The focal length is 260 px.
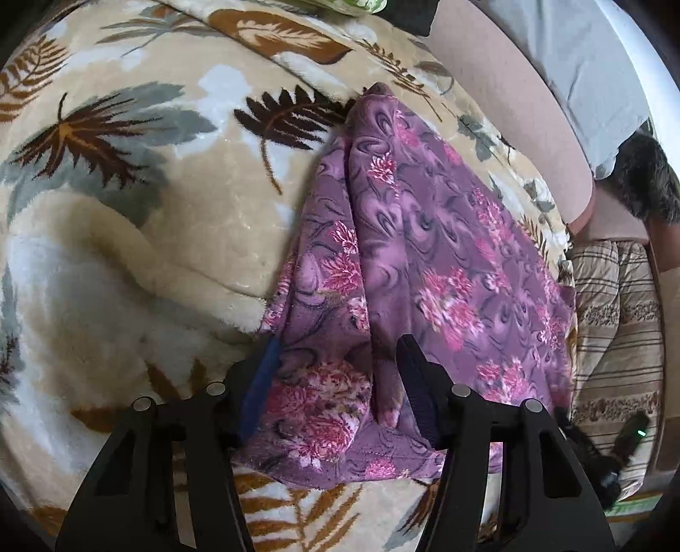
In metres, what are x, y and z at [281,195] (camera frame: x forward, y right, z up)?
(0.145, -0.033, 0.048)

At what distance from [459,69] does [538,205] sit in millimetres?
338

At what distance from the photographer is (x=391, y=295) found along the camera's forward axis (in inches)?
4.90

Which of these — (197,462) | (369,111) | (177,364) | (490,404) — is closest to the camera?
(197,462)

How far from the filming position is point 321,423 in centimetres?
9.0

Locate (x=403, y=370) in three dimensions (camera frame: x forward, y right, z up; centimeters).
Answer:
(10.2, 2.8, -3.9)

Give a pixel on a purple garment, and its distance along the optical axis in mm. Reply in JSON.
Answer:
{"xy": [425, 255], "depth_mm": 163}

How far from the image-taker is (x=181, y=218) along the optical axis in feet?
0.364

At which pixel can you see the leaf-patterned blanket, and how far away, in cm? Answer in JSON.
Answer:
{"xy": [127, 255], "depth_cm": 8.4}

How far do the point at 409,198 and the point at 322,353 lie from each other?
0.381 ft

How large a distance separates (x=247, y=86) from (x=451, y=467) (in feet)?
0.770

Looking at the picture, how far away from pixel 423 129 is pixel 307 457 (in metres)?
0.256

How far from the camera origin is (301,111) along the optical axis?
0.552ft

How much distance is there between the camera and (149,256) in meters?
0.094

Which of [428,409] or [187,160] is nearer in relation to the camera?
[428,409]

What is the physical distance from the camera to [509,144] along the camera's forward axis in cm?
38.2

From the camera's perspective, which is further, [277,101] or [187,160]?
[277,101]

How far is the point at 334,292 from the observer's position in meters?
0.118

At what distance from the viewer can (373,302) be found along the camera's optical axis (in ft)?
0.400
